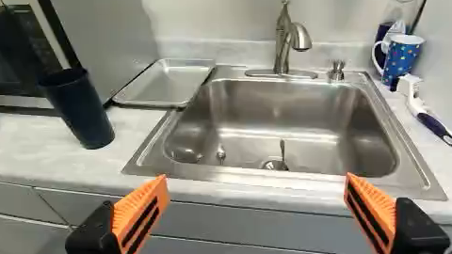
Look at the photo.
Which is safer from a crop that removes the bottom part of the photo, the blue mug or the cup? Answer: The blue mug.
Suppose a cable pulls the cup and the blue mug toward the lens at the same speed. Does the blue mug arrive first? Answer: No.
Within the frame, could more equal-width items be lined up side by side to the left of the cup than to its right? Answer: No.
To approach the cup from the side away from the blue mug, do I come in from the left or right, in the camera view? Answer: Left.
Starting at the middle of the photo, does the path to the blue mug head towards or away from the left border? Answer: Away from.
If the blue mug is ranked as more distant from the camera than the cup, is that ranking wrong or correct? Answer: Correct.
